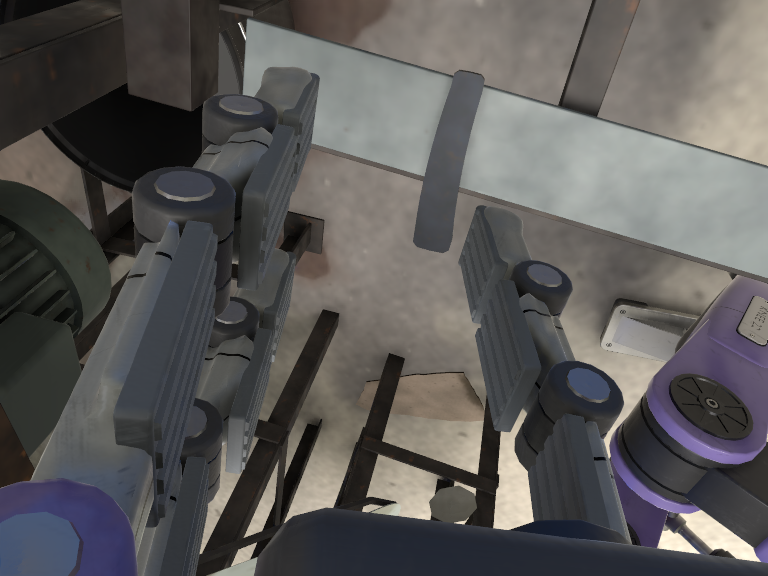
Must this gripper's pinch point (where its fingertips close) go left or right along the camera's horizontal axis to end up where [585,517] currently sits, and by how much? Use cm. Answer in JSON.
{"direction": "right", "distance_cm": 3.0}

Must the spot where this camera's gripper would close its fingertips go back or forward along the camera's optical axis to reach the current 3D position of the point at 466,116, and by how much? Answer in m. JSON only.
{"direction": "forward", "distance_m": 0.151}

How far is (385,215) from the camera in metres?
0.958

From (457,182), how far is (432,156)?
0.020m

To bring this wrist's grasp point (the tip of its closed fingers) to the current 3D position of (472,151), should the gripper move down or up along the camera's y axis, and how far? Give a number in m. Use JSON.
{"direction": "up", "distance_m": 0.066}

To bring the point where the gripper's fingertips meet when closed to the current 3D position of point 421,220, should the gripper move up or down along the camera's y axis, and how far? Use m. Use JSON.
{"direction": "up", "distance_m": 0.032}

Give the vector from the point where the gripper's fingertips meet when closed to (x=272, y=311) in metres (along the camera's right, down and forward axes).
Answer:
(-0.030, 0.014, 0.000)

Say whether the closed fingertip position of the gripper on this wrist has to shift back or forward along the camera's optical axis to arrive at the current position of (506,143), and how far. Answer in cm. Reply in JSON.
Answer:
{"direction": "forward", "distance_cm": 15.8}

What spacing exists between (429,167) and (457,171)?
0.016 meters

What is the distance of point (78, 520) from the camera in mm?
45

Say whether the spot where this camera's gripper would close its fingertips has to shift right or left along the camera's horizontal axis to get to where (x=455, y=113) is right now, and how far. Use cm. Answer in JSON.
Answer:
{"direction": "right", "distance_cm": 3.7}

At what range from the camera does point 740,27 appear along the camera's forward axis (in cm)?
70.1

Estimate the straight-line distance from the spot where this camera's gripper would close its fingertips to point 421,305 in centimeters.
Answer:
89.9

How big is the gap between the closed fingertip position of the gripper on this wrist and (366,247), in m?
0.852

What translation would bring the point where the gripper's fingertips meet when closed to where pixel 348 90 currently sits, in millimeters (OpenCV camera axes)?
(-19, -97, 160)

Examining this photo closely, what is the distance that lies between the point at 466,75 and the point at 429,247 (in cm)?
10.4

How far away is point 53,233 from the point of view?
51.4cm

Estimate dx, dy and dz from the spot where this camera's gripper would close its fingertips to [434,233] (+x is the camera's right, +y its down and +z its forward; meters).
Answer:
(0.030, -0.024, 0.196)

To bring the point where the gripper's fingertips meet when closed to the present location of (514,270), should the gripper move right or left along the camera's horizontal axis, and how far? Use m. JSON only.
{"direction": "right", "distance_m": 0.031}

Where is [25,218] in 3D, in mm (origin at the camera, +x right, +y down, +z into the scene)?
(-307, -60, 503)
